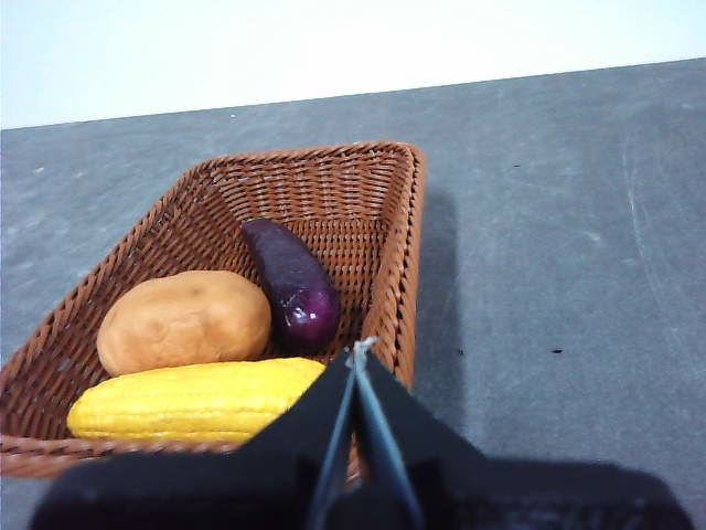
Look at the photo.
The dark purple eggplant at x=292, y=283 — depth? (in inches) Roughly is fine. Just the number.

11

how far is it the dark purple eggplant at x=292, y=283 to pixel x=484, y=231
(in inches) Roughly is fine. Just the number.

7

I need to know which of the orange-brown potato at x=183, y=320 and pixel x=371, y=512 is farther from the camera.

orange-brown potato at x=183, y=320

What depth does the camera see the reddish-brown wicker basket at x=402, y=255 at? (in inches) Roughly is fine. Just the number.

11

